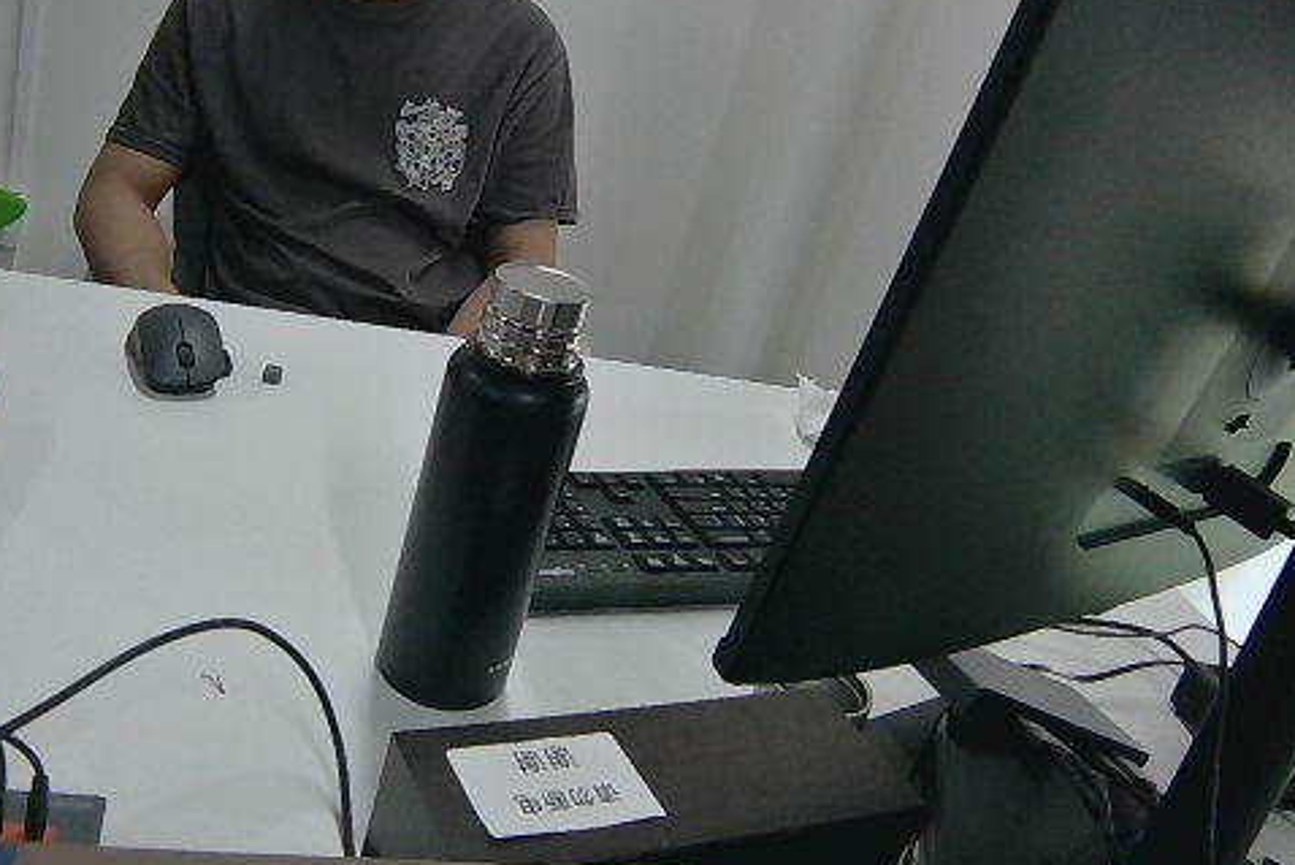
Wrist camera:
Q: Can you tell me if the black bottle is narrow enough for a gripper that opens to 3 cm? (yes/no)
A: No
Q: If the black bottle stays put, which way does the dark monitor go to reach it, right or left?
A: Left
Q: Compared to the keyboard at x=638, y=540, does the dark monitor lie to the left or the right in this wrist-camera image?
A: Right
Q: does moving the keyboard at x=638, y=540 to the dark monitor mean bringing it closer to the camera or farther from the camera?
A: Closer
